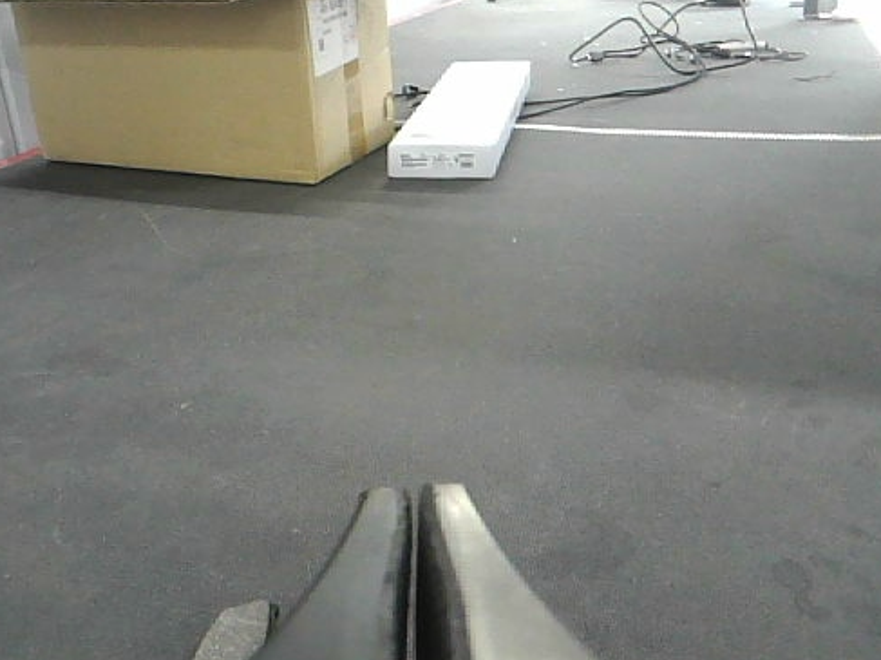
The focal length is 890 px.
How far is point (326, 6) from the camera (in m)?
1.11
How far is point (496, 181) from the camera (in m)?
1.14
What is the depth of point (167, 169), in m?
1.23
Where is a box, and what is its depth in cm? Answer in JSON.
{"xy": [169, 76], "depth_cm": 116.2}
